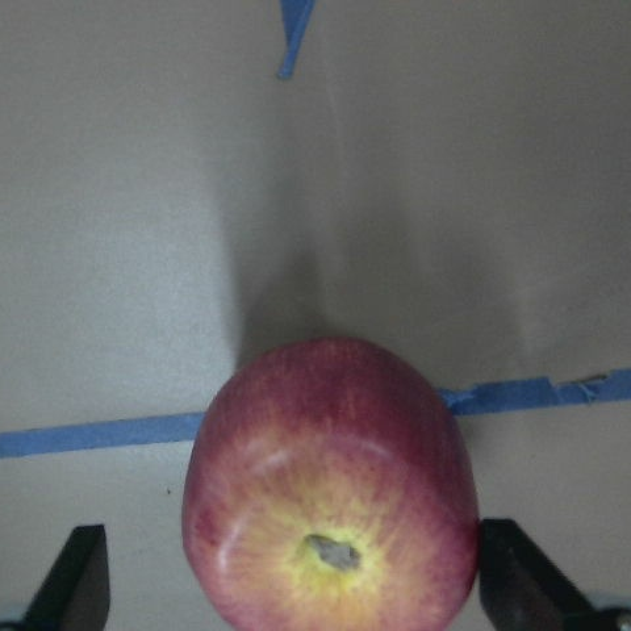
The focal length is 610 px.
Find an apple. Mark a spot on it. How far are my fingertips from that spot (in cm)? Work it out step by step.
Where the fingertips would meet: pixel (289, 535), depth ≈ 16.0 cm
Apple: pixel (330, 515), depth ≈ 12.9 cm
Ahead = object depth - fingertip depth = 12.9 - 16.0 = -3.1 cm
Right of the fingertips ≈ 0.6 cm
Down from the fingertips ≈ -1.5 cm
Total distance = √(ahead² + right² + down²) = √((-3.1)² + 0.6² + (-1.5)²) = 3.5 cm
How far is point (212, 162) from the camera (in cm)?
17.0
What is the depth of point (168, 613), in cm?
22.8
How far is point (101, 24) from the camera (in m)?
0.16
